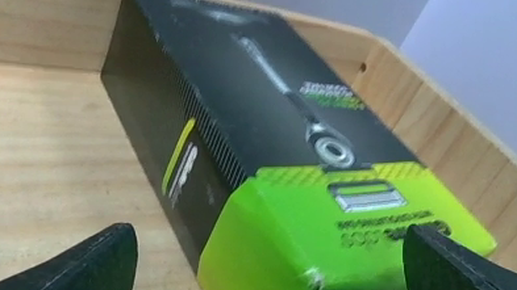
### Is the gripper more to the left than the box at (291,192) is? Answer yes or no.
yes

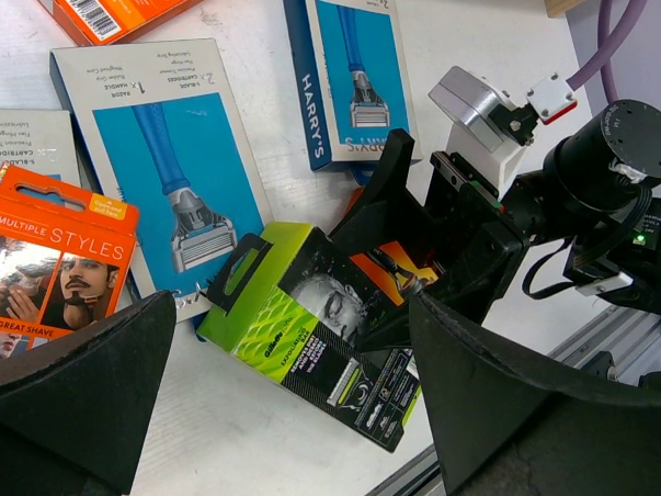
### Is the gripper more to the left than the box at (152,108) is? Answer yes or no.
no

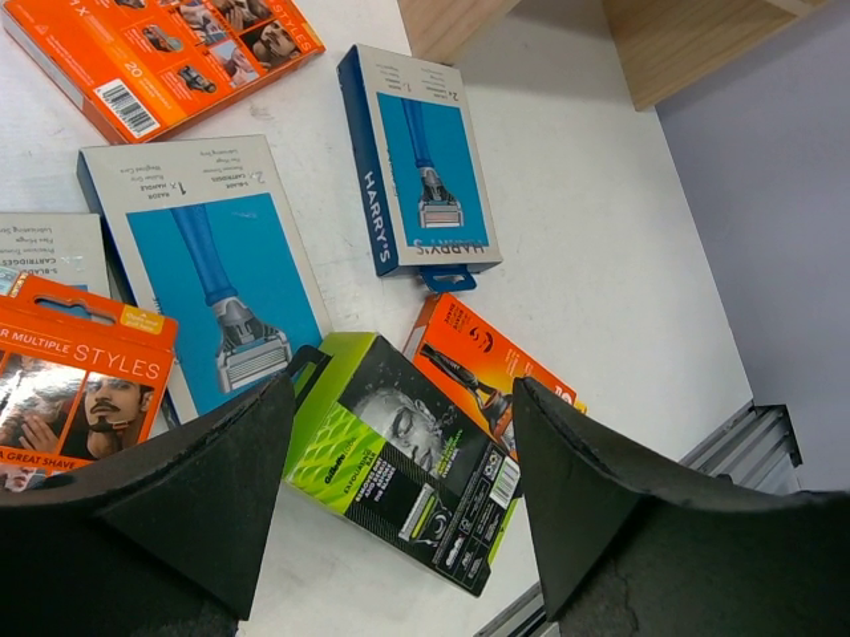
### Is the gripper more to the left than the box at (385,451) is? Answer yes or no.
no

